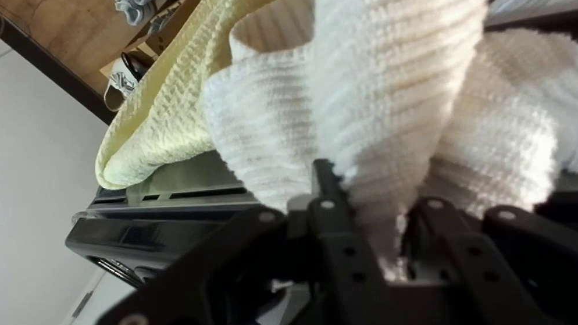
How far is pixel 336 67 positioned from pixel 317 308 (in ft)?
0.251

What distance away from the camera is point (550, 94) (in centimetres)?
15.8

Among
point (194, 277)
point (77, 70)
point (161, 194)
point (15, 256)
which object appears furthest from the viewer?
point (77, 70)

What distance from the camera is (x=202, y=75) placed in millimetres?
326

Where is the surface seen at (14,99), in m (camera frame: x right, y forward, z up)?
(-1.393, 2.129, 0.323)

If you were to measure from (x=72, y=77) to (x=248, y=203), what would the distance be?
2367 mm

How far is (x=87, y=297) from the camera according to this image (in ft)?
7.320

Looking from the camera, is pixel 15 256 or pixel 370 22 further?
pixel 15 256

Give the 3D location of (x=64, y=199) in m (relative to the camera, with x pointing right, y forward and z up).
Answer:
(-1.180, 2.228, -0.195)

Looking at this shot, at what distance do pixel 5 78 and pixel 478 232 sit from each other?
2.526m

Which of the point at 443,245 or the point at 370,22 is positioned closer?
the point at 443,245

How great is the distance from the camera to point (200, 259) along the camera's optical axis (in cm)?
10.3

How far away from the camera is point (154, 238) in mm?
408

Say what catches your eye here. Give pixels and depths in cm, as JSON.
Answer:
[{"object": "towel", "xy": [400, 54], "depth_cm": 12.6}]

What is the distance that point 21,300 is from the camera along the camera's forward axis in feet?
6.740

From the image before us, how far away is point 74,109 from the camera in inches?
91.50

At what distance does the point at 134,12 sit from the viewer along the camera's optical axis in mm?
1520

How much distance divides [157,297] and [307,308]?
0.032 meters
